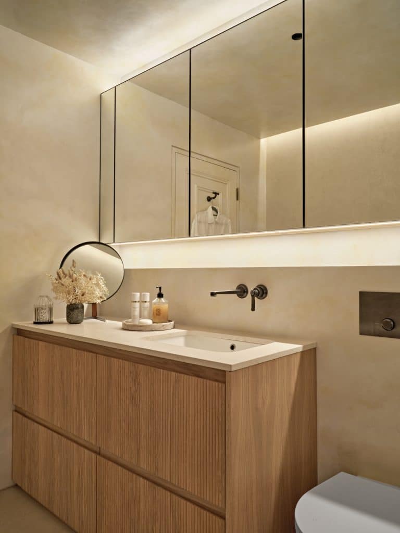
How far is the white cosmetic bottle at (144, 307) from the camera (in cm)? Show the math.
Edges: (145, 292), (145, 319)
True span ≈ 14.0 cm
Apparent span = 319 − 292 = 27 px
Focal length ≈ 400 px
Depth = focal length × true span / apparent span = 400 × 14.0 / 27 = 207.4 cm
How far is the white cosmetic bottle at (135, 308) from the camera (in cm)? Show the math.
Edges: (135, 292), (135, 323)
True span ≈ 15.7 cm
Apparent span = 323 − 292 = 31 px
Depth = focal length × true span / apparent span = 400 × 15.7 / 31 = 202.6 cm
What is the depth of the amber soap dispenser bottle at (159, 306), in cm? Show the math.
Edges: (160, 286), (160, 323)
True span ≈ 18.8 cm
Apparent span = 323 − 286 = 37 px
Depth = focal length × true span / apparent span = 400 × 18.8 / 37 = 203.2 cm
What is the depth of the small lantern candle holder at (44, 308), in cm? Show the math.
Edges: (43, 295), (43, 324)
True span ≈ 15.6 cm
Apparent span = 324 − 295 = 29 px
Depth = focal length × true span / apparent span = 400 × 15.6 / 29 = 215.2 cm
